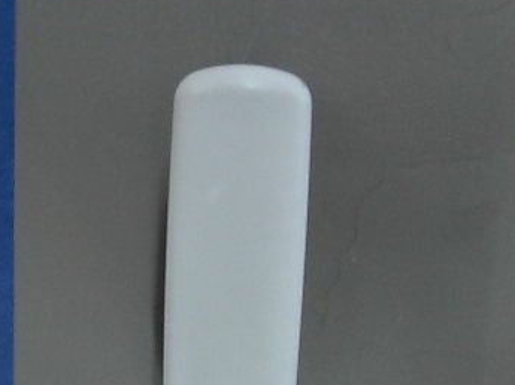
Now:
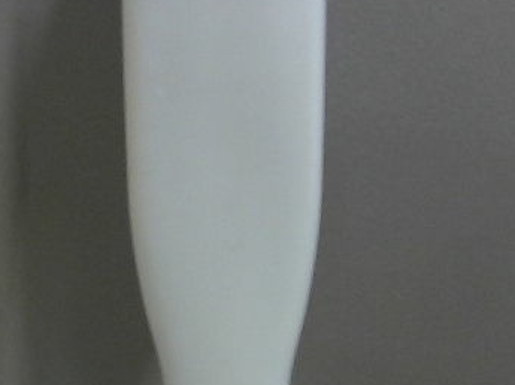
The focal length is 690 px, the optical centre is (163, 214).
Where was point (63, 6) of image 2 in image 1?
out of view
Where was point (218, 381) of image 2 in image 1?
out of view
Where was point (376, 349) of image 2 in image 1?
out of view
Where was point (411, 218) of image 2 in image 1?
out of view
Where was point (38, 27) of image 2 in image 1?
out of view
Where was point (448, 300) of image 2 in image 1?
out of view
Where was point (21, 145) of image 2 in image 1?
out of view
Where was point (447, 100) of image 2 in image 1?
out of view
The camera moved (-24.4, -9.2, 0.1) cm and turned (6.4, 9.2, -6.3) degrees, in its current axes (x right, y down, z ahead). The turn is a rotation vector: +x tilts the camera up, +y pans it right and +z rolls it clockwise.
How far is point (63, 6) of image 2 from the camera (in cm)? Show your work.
Match in image 1: out of view, so can't triangulate
Depth ≈ 21.3 cm
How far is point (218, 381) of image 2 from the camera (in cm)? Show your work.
Match in image 1: out of view, so can't triangulate
Depth ≈ 13.4 cm
